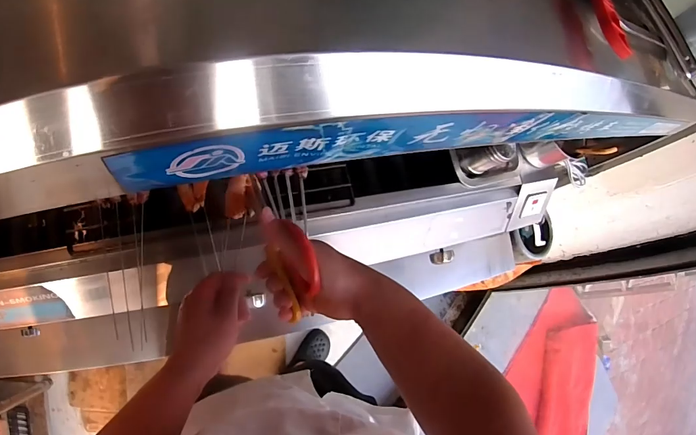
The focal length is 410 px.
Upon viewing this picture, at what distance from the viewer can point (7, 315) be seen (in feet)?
1.466

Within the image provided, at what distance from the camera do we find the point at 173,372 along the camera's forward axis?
0.384 metres

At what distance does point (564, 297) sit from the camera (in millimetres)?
2230

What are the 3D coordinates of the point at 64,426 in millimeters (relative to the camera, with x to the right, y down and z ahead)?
(-1078, 855, 1152)

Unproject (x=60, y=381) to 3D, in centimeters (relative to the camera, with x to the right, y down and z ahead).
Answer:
(-106.7, 64.6, 116.2)

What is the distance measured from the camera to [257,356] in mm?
1406

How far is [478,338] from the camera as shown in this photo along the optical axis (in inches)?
73.49

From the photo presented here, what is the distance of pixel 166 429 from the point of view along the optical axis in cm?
35.9

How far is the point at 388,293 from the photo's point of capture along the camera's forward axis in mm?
390

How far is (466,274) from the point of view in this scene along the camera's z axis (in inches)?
38.74

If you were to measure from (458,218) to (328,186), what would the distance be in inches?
10.92

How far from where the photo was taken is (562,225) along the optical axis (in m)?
1.368

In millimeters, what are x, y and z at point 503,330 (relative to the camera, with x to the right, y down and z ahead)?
(846, 568, 1970)
